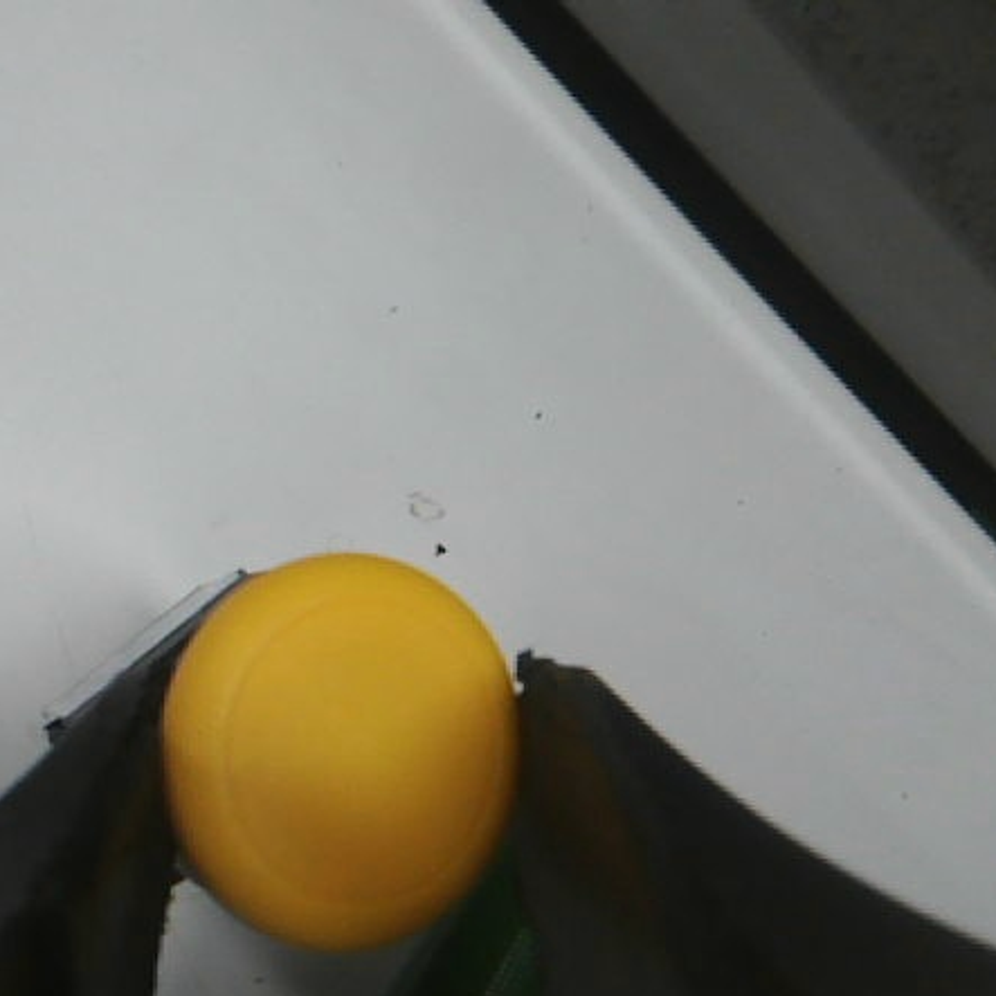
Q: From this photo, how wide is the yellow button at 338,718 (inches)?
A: 1.4 inches.
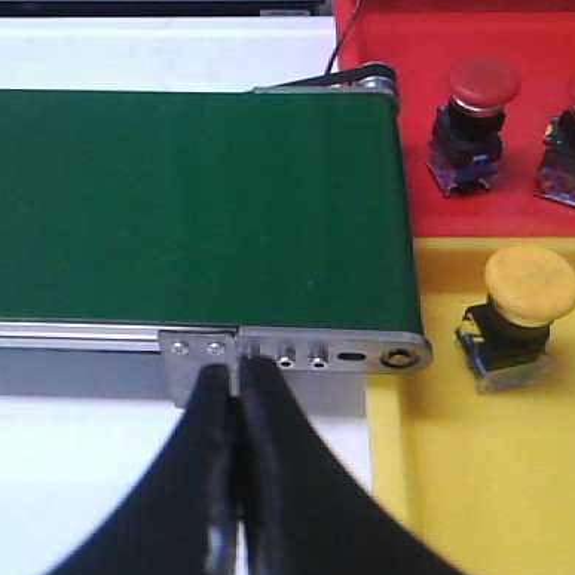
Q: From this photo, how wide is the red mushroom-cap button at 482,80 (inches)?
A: 1.4 inches.
